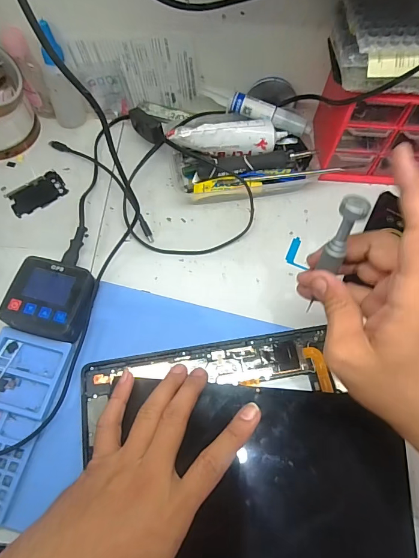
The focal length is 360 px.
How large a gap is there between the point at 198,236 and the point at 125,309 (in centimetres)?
11.6

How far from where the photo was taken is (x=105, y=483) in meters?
0.246

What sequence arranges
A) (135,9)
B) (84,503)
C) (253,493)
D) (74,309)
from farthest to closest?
(135,9) → (74,309) → (253,493) → (84,503)

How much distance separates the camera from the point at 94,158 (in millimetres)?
447

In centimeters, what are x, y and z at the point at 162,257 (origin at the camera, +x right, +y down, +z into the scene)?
(-5.1, -2.3, 40.1)

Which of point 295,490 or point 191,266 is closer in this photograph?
point 295,490

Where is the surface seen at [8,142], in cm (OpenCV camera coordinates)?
(-24.4, -16.6, 44.2)

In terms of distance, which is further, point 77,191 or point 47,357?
point 77,191

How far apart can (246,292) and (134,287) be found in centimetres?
11.8

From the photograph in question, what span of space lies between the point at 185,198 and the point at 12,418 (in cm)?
28.5

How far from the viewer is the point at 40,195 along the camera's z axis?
42.7 cm

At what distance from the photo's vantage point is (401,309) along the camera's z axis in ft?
0.687

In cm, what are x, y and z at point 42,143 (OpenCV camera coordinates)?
(-21.3, -17.3, 46.4)

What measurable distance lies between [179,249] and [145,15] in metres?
0.247

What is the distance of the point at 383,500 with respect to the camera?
0.973ft

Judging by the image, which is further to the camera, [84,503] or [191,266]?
[191,266]

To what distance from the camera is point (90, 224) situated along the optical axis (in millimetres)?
412

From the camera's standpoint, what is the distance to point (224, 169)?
39.6 cm

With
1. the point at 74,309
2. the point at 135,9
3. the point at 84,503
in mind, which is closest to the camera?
the point at 84,503

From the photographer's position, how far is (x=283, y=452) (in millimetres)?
306

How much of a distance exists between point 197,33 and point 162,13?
0.131 ft

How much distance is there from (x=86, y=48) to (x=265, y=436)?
451 millimetres

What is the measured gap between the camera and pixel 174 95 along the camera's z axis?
1.525 feet
